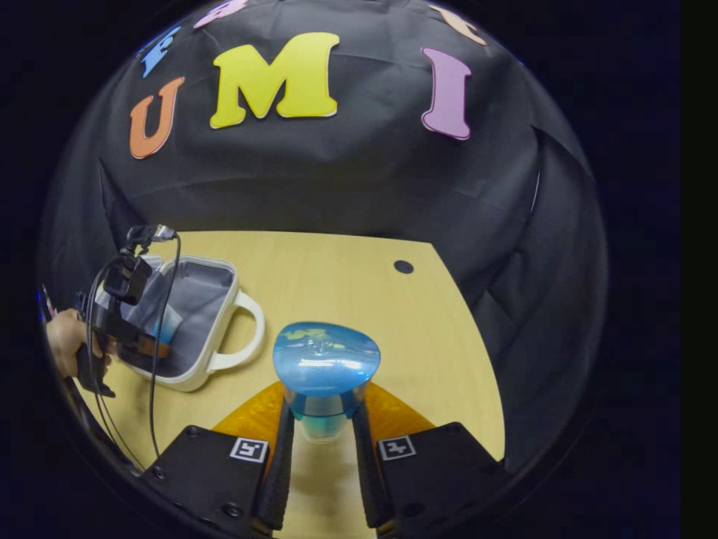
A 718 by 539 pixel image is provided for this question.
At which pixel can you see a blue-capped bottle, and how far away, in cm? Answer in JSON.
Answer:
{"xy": [325, 364], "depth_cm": 8.1}

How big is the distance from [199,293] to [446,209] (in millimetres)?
734

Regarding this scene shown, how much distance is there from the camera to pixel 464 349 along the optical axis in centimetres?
45.8

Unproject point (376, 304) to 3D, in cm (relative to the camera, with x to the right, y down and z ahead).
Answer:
(3.9, 8.3, 52.5)

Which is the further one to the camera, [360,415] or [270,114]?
[270,114]

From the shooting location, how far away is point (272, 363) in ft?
1.18

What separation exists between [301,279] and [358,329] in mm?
192

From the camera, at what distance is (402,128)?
536 millimetres

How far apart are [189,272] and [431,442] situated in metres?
0.56

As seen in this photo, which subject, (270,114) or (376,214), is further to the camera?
(376,214)

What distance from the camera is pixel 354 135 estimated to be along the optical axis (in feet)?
1.79

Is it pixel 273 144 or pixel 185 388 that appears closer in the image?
pixel 185 388

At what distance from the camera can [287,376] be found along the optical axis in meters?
0.08

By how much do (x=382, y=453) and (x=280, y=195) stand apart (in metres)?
0.70

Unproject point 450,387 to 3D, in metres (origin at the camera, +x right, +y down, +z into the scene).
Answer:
(0.176, 0.231, 0.376)

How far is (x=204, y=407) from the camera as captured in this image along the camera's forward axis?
26.4cm

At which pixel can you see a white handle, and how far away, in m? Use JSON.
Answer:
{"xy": [259, 329], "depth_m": 0.374}

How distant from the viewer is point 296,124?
0.52m

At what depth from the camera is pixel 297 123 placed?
515mm
